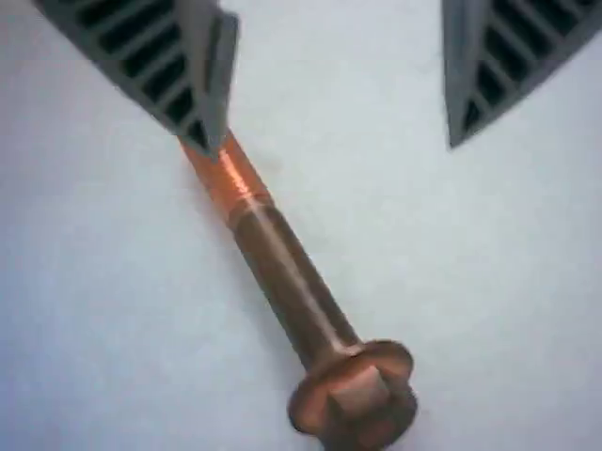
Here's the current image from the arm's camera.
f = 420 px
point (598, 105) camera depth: 15.7 centimeters
